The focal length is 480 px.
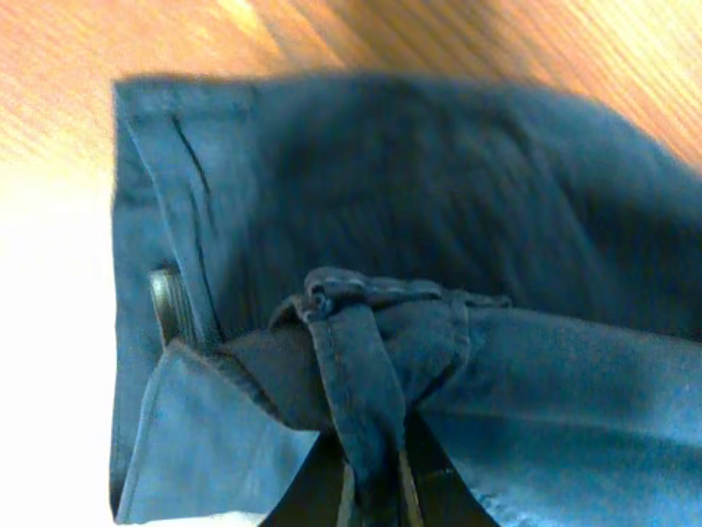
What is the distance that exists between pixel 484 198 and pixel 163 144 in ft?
0.454

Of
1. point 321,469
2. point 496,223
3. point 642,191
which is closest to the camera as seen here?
point 321,469

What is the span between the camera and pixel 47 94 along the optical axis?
0.182 m

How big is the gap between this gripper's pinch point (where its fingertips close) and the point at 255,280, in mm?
112

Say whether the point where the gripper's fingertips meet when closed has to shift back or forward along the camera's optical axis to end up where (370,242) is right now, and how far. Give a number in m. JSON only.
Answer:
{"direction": "forward", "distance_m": 0.112}

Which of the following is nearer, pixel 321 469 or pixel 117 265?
pixel 321 469

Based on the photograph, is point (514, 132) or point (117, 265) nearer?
point (117, 265)

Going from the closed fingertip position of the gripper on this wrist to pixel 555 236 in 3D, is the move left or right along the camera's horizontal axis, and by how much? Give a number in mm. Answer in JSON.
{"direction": "right", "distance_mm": 95}

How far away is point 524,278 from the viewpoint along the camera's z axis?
8.78 inches

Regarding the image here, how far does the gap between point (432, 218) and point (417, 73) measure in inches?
2.61

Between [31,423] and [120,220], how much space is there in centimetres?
9.0

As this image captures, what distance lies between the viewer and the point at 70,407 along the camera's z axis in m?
0.198

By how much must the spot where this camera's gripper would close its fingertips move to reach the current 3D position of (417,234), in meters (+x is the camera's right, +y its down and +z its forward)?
(0.026, -0.047, 0.115)

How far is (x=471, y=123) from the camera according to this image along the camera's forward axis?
0.704 ft

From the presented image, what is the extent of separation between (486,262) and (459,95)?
0.078m

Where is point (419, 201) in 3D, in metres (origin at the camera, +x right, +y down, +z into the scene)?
(0.030, -0.028, 0.210)

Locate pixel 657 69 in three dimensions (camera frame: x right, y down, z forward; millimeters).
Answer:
(165, -104, 244)

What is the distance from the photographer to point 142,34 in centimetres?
18.7

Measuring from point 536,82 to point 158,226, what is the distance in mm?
187

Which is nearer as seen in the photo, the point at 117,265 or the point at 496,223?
the point at 117,265

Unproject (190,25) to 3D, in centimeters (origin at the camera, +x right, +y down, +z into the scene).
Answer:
(-6.3, -9.4, 19.0)

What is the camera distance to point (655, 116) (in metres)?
0.248

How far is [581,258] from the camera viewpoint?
23.1cm

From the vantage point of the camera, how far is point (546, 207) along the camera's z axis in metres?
0.224

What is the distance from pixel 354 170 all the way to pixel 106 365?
13.1 cm

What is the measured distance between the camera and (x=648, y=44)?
0.241 metres

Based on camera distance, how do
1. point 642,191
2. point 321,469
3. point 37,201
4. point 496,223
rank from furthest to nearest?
point 642,191 → point 496,223 → point 37,201 → point 321,469
